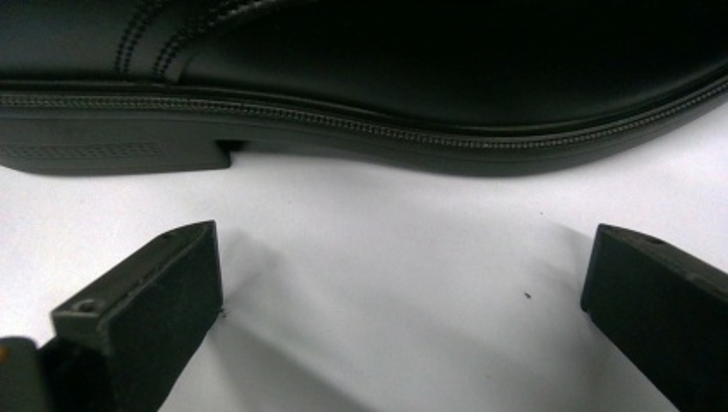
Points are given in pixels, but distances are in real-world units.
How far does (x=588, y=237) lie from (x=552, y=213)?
0.56 inches

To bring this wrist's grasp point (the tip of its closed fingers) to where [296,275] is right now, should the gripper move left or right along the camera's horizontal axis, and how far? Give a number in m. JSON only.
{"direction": "left", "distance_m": 0.032}

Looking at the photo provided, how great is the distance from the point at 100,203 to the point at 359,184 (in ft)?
0.33

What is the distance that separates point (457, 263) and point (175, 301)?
8.9 centimetres

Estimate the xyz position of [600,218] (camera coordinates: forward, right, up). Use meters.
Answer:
(0.133, 0.085, -0.005)

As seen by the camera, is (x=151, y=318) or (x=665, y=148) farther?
(x=665, y=148)

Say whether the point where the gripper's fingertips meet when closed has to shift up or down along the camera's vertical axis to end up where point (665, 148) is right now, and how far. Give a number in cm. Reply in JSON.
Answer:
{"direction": "up", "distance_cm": 2.8}

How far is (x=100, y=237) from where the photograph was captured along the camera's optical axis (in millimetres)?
137

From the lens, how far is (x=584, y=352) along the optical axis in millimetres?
116

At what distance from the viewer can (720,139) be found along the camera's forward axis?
142mm

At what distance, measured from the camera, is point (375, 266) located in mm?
128

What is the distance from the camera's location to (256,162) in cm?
14.6

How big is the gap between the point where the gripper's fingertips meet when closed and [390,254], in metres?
0.02

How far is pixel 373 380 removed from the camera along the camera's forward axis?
115mm

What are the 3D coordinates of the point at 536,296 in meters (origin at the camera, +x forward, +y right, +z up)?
(0.123, 0.057, -0.030)

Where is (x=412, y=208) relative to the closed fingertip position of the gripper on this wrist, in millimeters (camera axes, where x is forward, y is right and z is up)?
(24, 9, 5)

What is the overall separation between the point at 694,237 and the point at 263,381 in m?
0.15

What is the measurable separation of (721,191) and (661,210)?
2.4 cm

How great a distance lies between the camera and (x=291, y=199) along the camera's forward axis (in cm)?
14.0

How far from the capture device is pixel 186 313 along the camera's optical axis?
0.247ft

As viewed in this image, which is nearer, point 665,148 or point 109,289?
point 109,289

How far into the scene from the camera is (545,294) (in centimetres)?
12.3

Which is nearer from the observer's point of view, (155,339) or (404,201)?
(155,339)

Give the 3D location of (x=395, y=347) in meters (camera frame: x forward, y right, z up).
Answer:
(0.118, 0.010, -0.045)
